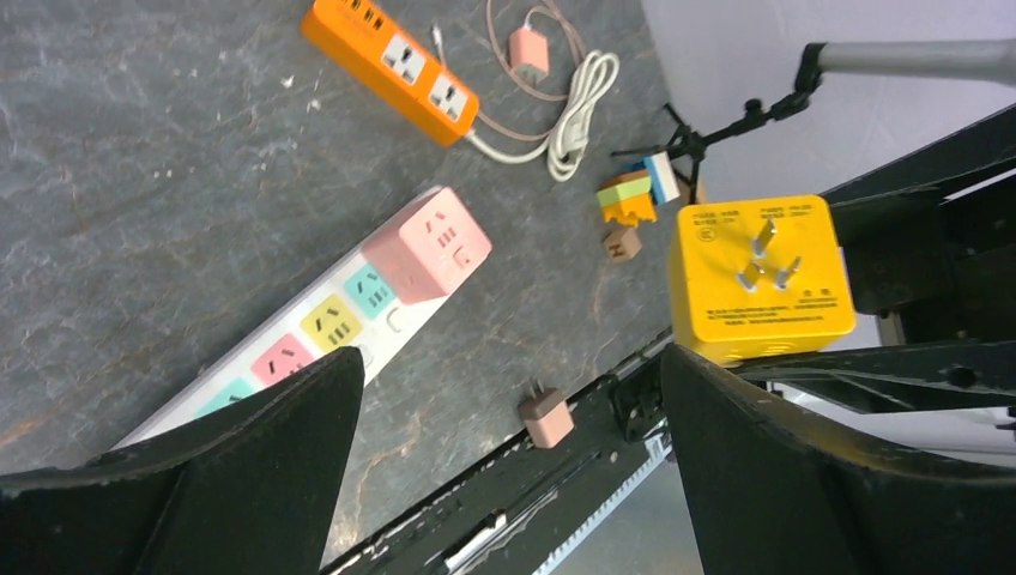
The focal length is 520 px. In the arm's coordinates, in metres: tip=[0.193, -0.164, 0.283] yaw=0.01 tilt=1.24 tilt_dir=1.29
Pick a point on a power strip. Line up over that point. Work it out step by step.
Power strip: pixel (354, 32)
Where the gripper would land: (255, 394)
Offset right in the image ≈ 0.031 m
Offset up in the image ≈ 0.285 m
Image right, in the arm's axes = (cos(yaw), sin(yaw)) = (cos(0.01), sin(0.01)) = (1.000, 0.010)
Image up, in the arm's axes = (-sin(yaw), cos(yaw)) = (-0.010, 1.000)
Move = offset right × image right + offset up × image up = 0.031 × (1.000, 0.010) + 0.285 × (-0.010, 1.000) = (0.028, 0.285) m
Target = tip + move = (0.193, -0.164) + (0.028, 0.285) = (0.221, 0.121) m
Distance to move = √(0.028² + 0.285²) = 0.286 m
Lined up already (within 0.02 m)? 0.286 ≥ 0.02, so no
